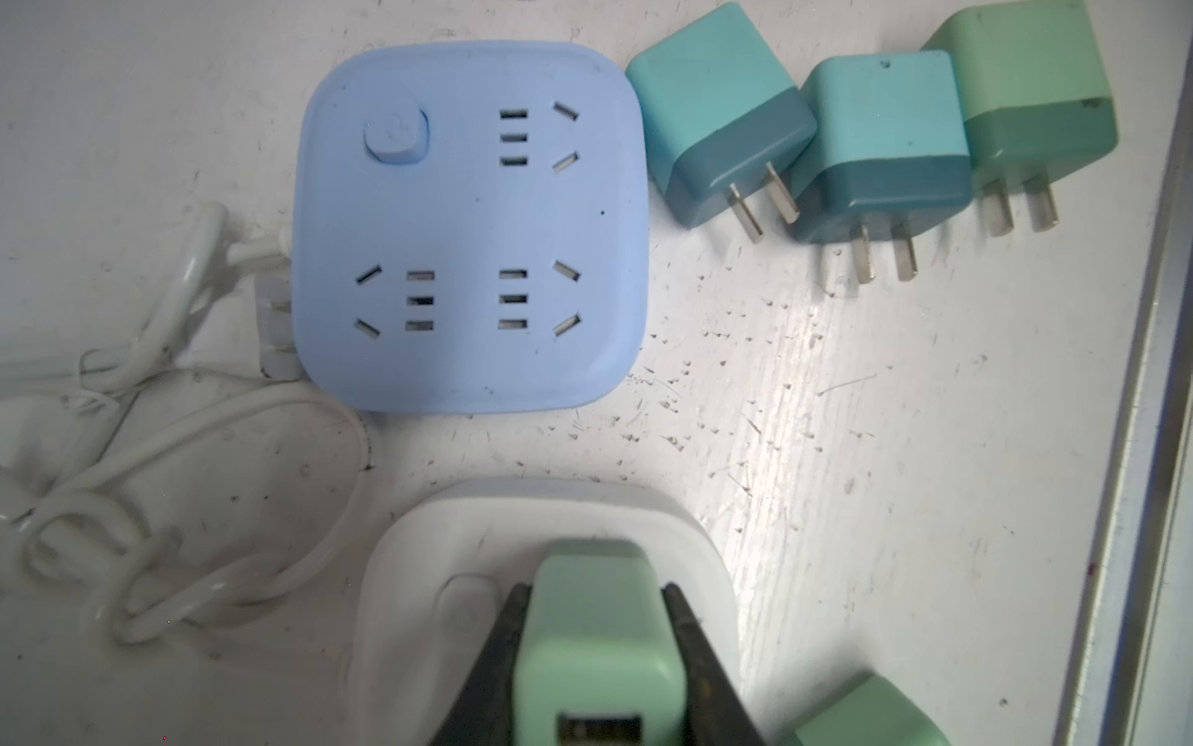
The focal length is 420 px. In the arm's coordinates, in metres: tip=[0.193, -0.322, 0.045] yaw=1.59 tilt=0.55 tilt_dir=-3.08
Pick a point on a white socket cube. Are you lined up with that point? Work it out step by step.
White socket cube: at (548, 536)
Where the gripper would land: (590, 606)
Error right in the picture ≈ -0.010 m
Error up in the picture ≈ 0.011 m
Picture right, in the arm's axes = (cos(yaw), sin(yaw)) = (cos(1.59), sin(1.59)) = (-0.019, 1.000)
Picture up, in the arm's axes = (-sin(yaw), cos(yaw)) = (-1.000, -0.019)
Move = error right * picture right + error up * picture up = -0.010 * (-0.019, 1.000) + 0.011 * (-1.000, -0.019) = (-0.011, -0.010) m
Goal = tip + move = (0.193, -0.322) + (-0.011, -0.010) = (0.182, -0.332) m
Length of the move = sqrt((-0.011)^2 + (-0.010)^2) = 0.015 m
Lined up (within 0.02 m)? 0.015 < 0.02, so yes
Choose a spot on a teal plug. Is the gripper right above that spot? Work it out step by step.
Teal plug: at (716, 109)
Where the gripper would land: (590, 606)
Error right in the picture ≈ 0.036 m
Error up in the picture ≈ 0.119 m
Picture right, in the arm's axes = (cos(yaw), sin(yaw)) = (cos(1.59), sin(1.59)) = (-0.019, 1.000)
Picture up, in the arm's axes = (-sin(yaw), cos(yaw)) = (-1.000, -0.019)
Move = error right * picture right + error up * picture up = 0.036 * (-0.019, 1.000) + 0.119 * (-1.000, -0.019) = (-0.120, 0.034) m
Goal = tip + move = (0.193, -0.322) + (-0.120, 0.034) = (0.073, -0.288) m
Length of the move = sqrt((-0.120)^2 + 0.034^2) = 0.125 m
Lined up (within 0.02 m)? 0.125 >= 0.02, so no
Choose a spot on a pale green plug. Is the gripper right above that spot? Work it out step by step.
Pale green plug: at (1026, 97)
Where the gripper would land: (590, 606)
Error right in the picture ≈ 0.124 m
Error up in the picture ≈ 0.122 m
Picture right, in the arm's axes = (cos(yaw), sin(yaw)) = (cos(1.59), sin(1.59)) = (-0.019, 1.000)
Picture up, in the arm's axes = (-sin(yaw), cos(yaw)) = (-1.000, -0.019)
Move = error right * picture right + error up * picture up = 0.124 * (-0.019, 1.000) + 0.122 * (-1.000, -0.019) = (-0.124, 0.122) m
Goal = tip + move = (0.193, -0.322) + (-0.124, 0.122) = (0.069, -0.200) m
Length of the move = sqrt((-0.124)^2 + 0.122^2) = 0.174 m
Lined up (within 0.02 m)? 0.174 >= 0.02, so no
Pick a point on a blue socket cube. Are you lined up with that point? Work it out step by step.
Blue socket cube: at (468, 225)
Where the gripper would land: (590, 606)
Error right in the picture ≈ -0.032 m
Error up in the picture ≈ 0.088 m
Picture right, in the arm's axes = (cos(yaw), sin(yaw)) = (cos(1.59), sin(1.59)) = (-0.019, 1.000)
Picture up, in the arm's axes = (-sin(yaw), cos(yaw)) = (-1.000, -0.019)
Move = error right * picture right + error up * picture up = -0.032 * (-0.019, 1.000) + 0.088 * (-1.000, -0.019) = (-0.087, -0.034) m
Goal = tip + move = (0.193, -0.322) + (-0.087, -0.034) = (0.106, -0.356) m
Length of the move = sqrt((-0.087)^2 + (-0.034)^2) = 0.093 m
Lined up (within 0.02 m)? 0.093 >= 0.02, so no
